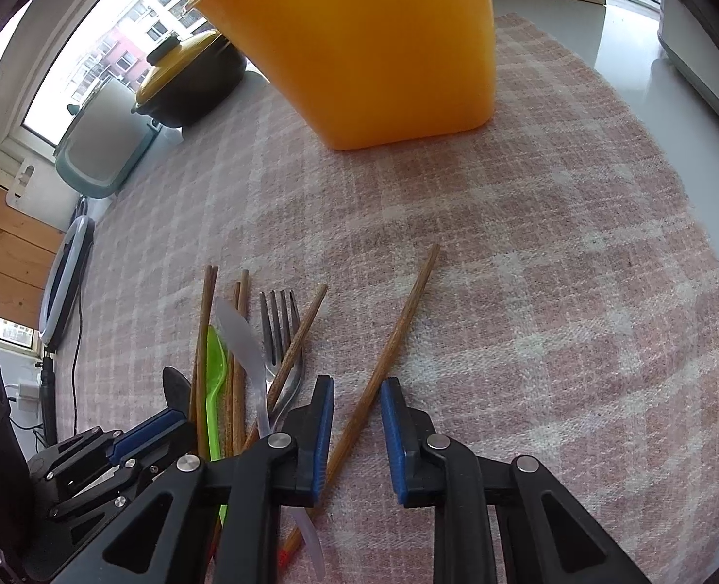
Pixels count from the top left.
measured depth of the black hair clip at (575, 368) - Can't see any black hair clip.
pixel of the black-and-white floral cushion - Not visible.
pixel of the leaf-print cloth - Not in frame.
the orange tub at (378, 50) camera depth - 10.1 cm.
